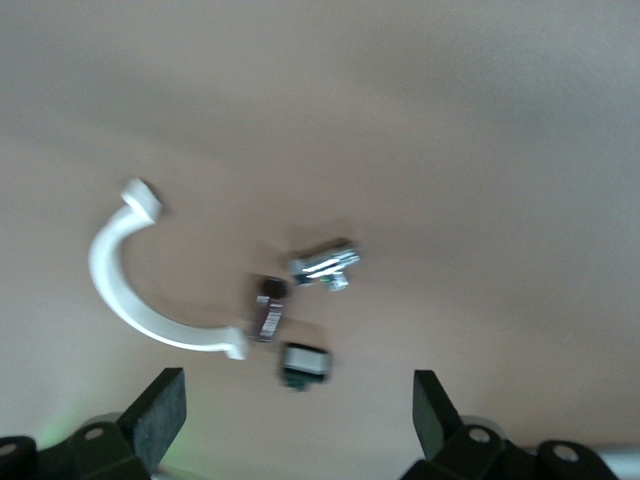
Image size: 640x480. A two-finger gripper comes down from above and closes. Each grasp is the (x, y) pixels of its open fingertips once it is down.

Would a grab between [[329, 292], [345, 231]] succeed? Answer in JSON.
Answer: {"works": true}

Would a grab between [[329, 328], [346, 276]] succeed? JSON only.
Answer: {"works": false, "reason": "finger_hits_object"}

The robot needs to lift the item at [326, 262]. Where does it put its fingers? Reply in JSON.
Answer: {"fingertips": [[290, 274], [367, 251]]}

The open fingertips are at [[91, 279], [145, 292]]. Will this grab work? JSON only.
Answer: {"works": true}

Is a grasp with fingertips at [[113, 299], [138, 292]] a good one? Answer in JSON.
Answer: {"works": true}

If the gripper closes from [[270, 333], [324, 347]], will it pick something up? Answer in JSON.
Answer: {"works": false, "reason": "finger_hits_object"}

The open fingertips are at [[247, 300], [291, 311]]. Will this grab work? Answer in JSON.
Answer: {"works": true}

